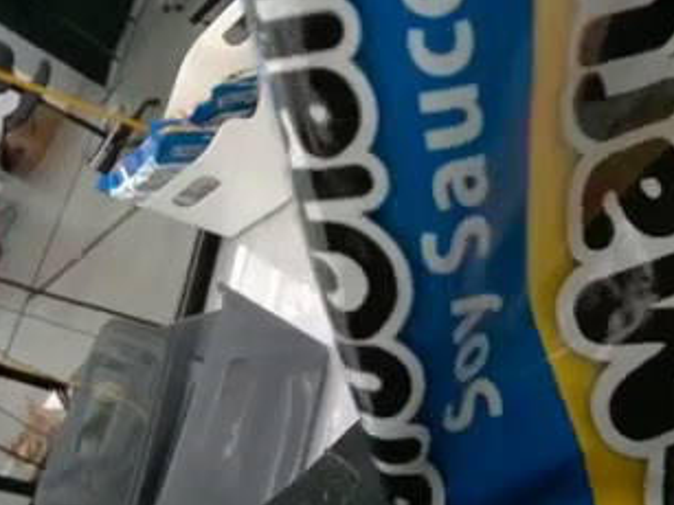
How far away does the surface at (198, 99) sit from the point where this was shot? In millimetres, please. Around 694 mm.
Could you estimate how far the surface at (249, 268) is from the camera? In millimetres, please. 599 mm, roughly.
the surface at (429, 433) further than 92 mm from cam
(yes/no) no
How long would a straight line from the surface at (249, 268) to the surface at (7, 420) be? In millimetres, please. 3397 mm
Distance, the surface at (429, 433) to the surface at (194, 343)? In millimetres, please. 489 mm
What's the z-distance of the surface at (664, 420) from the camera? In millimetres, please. Close to 59 mm.
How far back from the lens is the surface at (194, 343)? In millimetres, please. Approximately 534 mm.
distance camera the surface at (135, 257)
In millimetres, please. Around 3706 mm.
